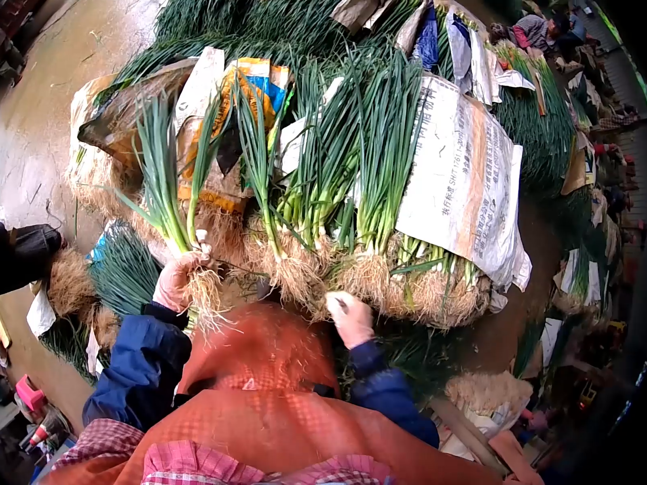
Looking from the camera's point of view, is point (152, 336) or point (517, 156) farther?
point (517, 156)

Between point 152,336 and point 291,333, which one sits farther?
point 291,333

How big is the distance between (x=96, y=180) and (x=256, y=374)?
0.787 m

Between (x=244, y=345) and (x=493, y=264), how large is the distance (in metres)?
0.633

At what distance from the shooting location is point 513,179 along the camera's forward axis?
614 millimetres

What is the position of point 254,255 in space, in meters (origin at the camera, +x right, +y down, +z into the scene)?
(-0.189, 0.038, 0.671)

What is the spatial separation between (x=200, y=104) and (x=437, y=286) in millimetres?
774

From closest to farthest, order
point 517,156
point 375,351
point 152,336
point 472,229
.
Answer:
point 152,336 → point 375,351 → point 472,229 → point 517,156

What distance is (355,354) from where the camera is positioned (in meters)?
0.400

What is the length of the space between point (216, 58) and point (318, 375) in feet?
3.257

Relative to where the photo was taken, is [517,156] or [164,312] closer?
[164,312]

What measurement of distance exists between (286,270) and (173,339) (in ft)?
1.014

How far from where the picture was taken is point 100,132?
0.442 metres

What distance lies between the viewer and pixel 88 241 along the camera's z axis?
93.1cm

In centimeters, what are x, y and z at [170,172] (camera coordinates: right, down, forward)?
(-27.0, -12.4, 36.7)

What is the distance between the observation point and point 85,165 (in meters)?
0.534

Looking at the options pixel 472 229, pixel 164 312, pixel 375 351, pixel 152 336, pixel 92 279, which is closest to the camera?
pixel 152 336

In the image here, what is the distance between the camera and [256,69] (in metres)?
0.605

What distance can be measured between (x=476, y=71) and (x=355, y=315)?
58.67 inches

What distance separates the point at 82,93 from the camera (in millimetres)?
524

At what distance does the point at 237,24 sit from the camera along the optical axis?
87.7 cm

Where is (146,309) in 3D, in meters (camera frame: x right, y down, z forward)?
(-0.256, 0.104, 0.288)

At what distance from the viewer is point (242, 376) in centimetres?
36.4
